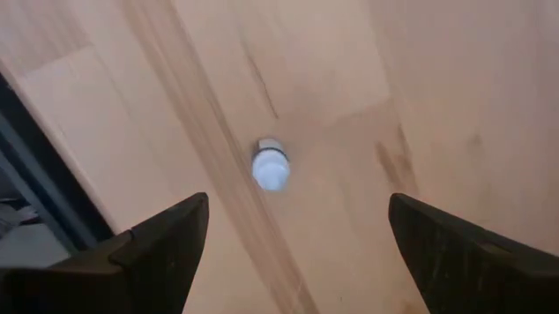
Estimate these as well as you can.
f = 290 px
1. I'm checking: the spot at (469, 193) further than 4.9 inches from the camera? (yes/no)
Yes.
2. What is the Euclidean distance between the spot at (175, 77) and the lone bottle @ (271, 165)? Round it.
Roughly 3 inches.
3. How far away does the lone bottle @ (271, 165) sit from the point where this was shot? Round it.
Roughly 6 inches.
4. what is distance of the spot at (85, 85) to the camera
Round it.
Roughly 6 inches.
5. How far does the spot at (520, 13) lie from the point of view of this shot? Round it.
Roughly 6 inches.
